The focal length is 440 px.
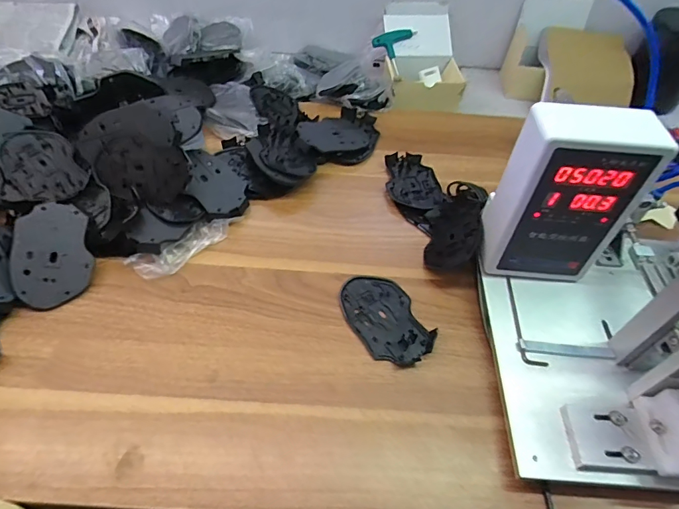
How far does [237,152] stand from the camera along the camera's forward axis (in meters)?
0.605

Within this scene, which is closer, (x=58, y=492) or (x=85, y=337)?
(x=58, y=492)

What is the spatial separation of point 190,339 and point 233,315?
47 mm

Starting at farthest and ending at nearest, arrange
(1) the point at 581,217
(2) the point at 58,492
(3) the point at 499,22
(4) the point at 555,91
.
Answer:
(3) the point at 499,22 → (4) the point at 555,91 → (1) the point at 581,217 → (2) the point at 58,492

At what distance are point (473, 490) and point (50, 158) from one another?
0.576m

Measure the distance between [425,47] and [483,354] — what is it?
560mm

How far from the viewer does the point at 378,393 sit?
420 mm

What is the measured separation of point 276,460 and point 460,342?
8.43 inches

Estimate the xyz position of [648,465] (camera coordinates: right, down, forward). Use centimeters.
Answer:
(25.1, 17.2, 36.1)

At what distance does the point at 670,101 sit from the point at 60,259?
39.13 inches

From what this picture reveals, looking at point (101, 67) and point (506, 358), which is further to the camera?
point (101, 67)

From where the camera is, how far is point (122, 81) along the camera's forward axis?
0.543 metres

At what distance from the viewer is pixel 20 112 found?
60.3 centimetres

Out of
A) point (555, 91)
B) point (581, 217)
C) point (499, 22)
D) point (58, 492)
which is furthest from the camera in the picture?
point (499, 22)

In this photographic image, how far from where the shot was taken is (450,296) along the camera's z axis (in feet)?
1.634

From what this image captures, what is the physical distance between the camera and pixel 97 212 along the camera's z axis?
1.667 ft

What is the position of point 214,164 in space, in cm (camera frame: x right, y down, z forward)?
(-16.3, -11.7, 57.5)

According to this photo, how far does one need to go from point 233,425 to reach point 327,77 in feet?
1.895

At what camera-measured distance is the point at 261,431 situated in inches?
15.51

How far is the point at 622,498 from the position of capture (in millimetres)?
376

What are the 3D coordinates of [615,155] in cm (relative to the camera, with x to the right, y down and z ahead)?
(22.1, -8.0, 35.5)

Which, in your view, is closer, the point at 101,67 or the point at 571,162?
the point at 571,162

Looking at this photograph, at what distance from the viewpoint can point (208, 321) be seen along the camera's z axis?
0.456 meters
